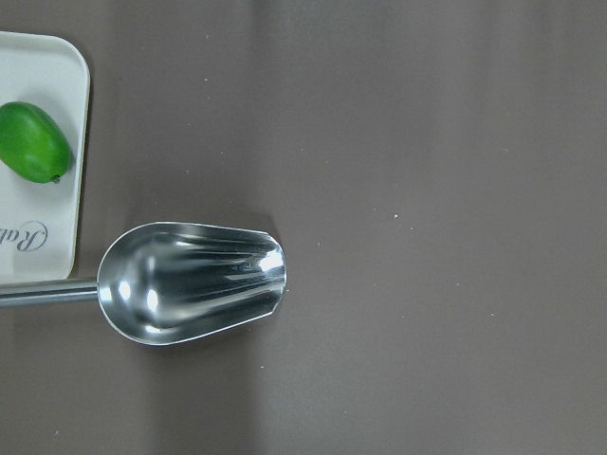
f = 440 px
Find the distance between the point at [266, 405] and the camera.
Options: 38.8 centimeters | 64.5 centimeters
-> 38.8 centimeters
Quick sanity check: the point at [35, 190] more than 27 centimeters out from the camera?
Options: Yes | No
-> Yes
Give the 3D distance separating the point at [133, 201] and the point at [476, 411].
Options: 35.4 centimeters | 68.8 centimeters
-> 35.4 centimeters
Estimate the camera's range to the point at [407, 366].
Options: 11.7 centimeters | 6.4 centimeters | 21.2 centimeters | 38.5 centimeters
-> 38.5 centimeters
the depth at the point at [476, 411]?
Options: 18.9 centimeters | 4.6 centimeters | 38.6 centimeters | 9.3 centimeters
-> 38.6 centimeters
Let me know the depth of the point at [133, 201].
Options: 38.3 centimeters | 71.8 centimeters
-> 38.3 centimeters
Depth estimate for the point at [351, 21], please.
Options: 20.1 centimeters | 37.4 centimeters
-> 37.4 centimeters
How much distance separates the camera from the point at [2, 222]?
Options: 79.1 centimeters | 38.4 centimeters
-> 38.4 centimeters
